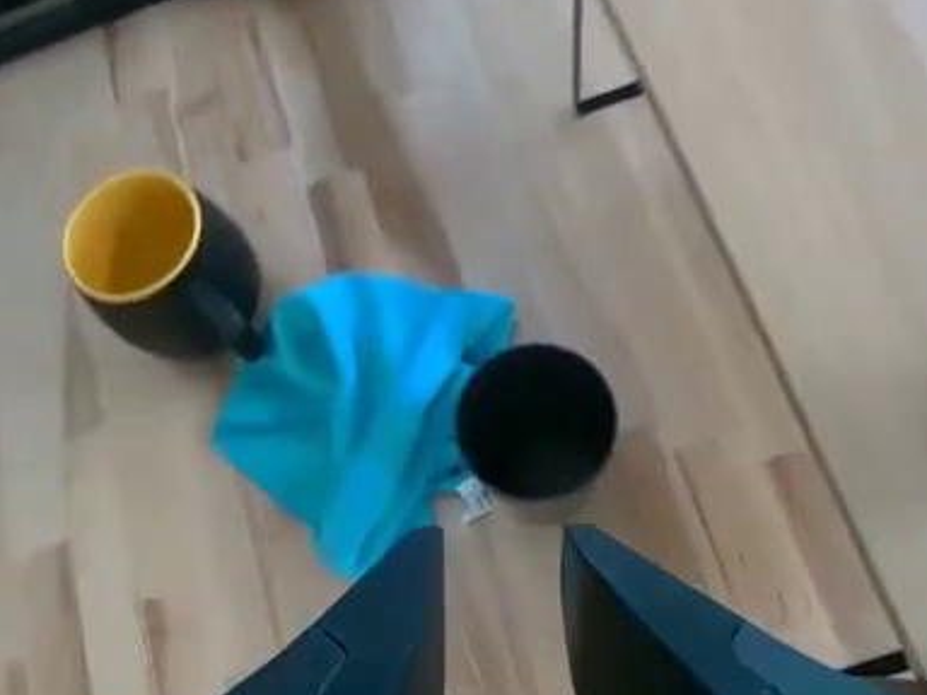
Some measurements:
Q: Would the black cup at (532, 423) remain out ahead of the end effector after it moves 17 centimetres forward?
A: yes
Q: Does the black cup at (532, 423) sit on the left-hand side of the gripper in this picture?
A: no
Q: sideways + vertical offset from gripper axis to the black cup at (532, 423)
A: right: 4.1 centimetres and down: 9.8 centimetres
